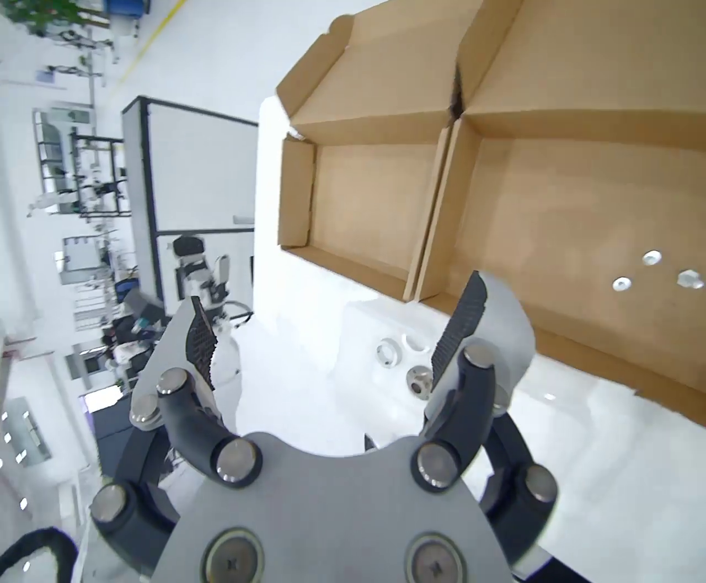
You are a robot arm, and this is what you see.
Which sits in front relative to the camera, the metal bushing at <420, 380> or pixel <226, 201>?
the metal bushing at <420, 380>
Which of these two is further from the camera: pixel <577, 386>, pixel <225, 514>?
pixel <577, 386>
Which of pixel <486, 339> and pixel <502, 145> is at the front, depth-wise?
pixel <486, 339>
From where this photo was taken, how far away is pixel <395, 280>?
416 mm
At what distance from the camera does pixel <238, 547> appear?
47 mm
